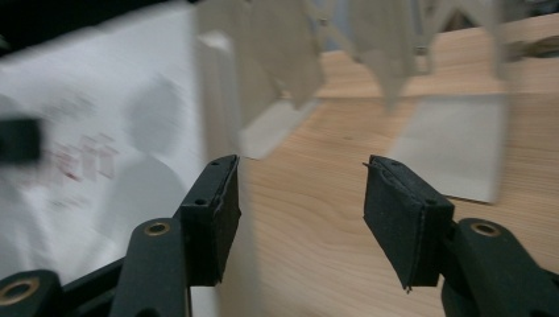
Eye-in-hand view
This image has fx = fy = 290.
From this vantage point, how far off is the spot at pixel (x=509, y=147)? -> 21.0 centimeters
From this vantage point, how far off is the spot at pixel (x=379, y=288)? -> 17.3 centimeters
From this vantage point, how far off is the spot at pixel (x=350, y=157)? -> 27.6 centimeters
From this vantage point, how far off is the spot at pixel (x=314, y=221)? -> 23.5 centimeters
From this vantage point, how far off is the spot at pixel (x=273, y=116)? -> 41.5 centimeters
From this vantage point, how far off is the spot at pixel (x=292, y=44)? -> 32.9 centimeters
